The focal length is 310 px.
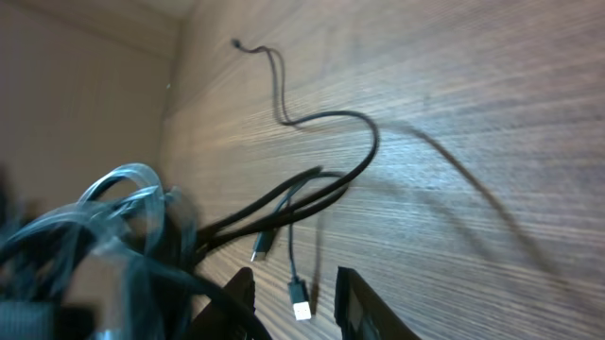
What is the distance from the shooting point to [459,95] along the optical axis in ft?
0.56

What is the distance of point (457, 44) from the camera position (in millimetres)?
177

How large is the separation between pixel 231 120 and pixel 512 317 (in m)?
0.37

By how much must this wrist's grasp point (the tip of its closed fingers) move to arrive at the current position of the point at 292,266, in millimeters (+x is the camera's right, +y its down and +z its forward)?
(-6, 50, 171)

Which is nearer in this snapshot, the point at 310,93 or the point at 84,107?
the point at 310,93

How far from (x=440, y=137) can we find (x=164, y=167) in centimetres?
63.2

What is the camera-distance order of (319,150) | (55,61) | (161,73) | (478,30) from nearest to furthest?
1. (478,30)
2. (319,150)
3. (55,61)
4. (161,73)

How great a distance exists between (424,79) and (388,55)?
0.04 m

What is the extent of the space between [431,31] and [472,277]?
0.15 m

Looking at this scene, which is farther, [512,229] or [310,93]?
[310,93]

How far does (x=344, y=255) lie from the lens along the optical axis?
0.721 feet

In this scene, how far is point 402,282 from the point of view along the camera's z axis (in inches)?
7.09

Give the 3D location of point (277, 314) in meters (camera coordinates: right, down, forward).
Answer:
(-0.020, 0.129, 0.272)

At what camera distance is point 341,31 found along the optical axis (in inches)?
10.35

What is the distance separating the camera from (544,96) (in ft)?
0.45

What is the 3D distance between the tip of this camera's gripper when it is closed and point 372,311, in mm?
34

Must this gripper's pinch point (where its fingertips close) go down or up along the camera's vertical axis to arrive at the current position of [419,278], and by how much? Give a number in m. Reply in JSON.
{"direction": "down", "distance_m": 0.027}

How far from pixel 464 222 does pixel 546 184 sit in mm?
40

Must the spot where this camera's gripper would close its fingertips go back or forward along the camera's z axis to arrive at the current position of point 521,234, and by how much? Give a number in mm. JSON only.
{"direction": "forward", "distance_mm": 42}

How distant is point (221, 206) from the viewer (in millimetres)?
403

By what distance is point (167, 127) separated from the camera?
725mm

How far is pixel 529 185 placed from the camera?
0.451 ft

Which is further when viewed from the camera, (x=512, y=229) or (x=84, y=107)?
(x=84, y=107)

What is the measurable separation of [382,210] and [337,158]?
0.06m

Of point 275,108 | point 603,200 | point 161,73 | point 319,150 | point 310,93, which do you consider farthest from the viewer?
point 161,73

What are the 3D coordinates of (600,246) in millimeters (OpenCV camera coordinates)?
(116, 29, 117)

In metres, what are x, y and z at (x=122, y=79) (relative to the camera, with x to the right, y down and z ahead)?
(-0.413, -0.209, 0.710)
